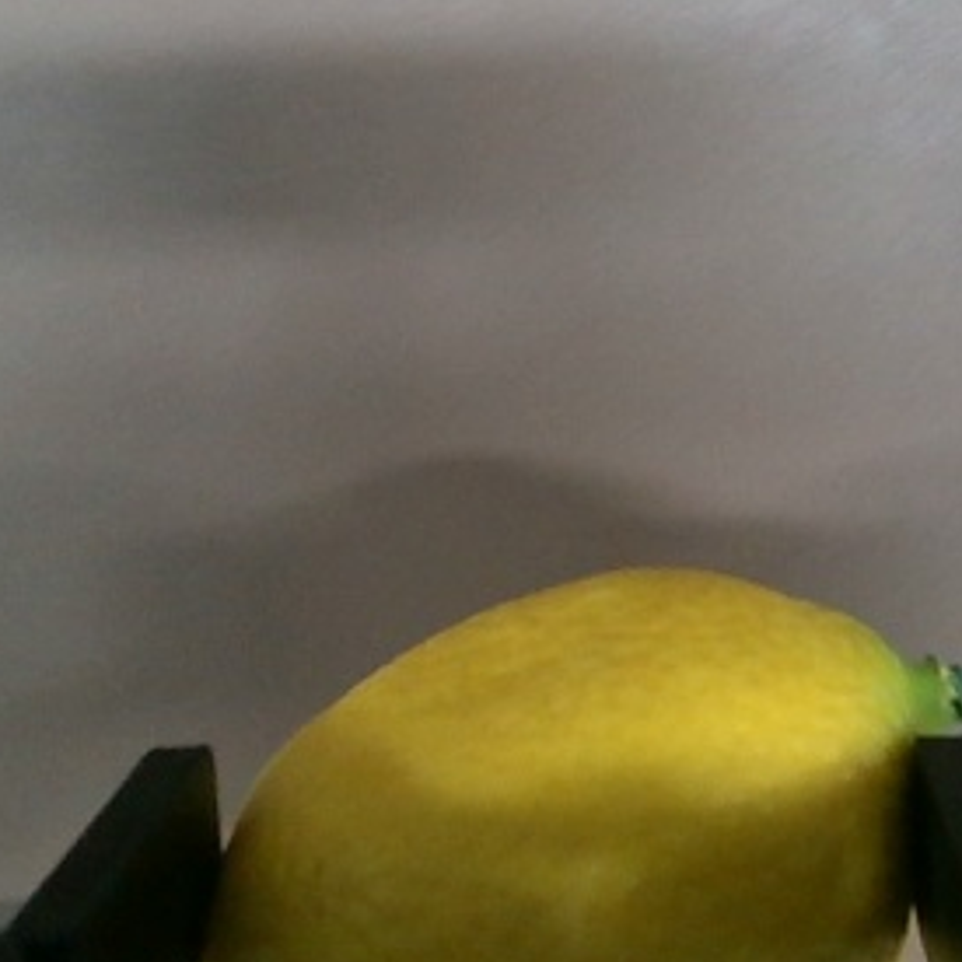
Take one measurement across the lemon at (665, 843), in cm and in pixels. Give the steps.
Real size ≈ 6.8 cm
Opposite edges: (232, 843), (904, 843)
Size in pixels = 904 - 232 = 672 px
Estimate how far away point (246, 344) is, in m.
0.225
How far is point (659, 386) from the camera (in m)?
0.226
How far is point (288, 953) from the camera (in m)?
0.126
